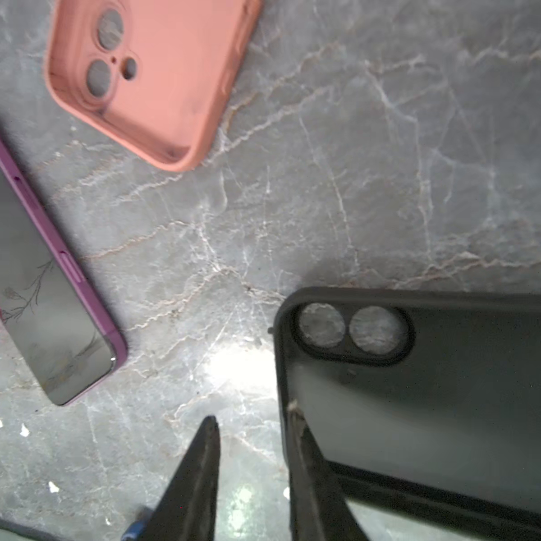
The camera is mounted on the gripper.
### Which way should the black case at (487, 397) slide to get closer to the centre of the photo, right or left?
Left

### If the purple-edged phone were pushed farther away from the gripper in the camera view, which side of the gripper would it end up on, left or right?
Left

### If the camera wanted to lean toward the black case at (487, 397), which way would it lean, left or right?
Right

### Suppose the purple-edged phone is slid to the right in the camera's view while the gripper stays still. Relative to the gripper, is the purple-edged phone moving away from it or toward it?
Toward it

